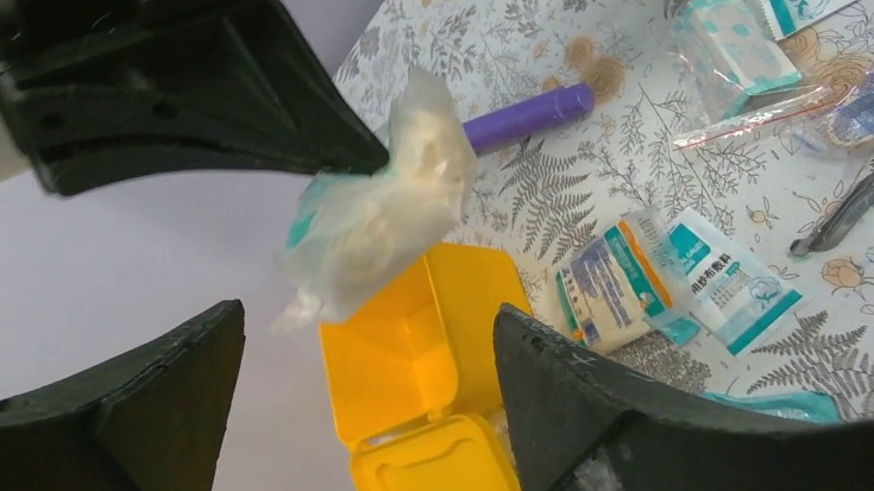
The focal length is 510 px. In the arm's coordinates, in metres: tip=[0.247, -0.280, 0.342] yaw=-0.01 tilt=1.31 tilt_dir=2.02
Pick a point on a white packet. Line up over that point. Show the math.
White packet: at (371, 221)
Spot straight below the gripper: (819, 330)
Error right in the image ~ -0.009 m
Error up in the image ~ 0.031 m
Image right, in the arm's axes = (cos(yaw), sin(yaw)) = (cos(-0.01), sin(-0.01)) = (1.000, -0.010)
Image up, in the arm's axes = (-sin(yaw), cos(yaw)) = (0.010, 1.000)
Move = error right * image right + error up * image up = -0.009 * (1.000, -0.010) + 0.031 * (0.010, 1.000) = (-0.009, 0.031) m
New position = tip + move = (0.247, -0.280) + (-0.009, 0.031) = (0.238, -0.249) m
Distance to move = sqrt((-0.009)**2 + 0.031**2) = 0.032 m
Already lined up (within 0.02 m)? 0.032 >= 0.02, so no
